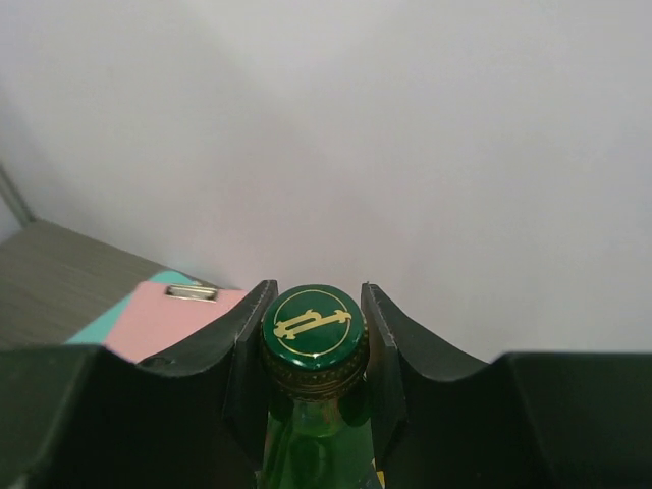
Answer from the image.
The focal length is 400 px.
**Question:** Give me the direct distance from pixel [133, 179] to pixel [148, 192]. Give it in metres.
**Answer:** 0.029 m.

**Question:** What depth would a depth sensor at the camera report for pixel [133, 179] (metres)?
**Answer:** 0.636 m.

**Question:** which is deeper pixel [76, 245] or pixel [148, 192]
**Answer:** Pixel [76, 245].

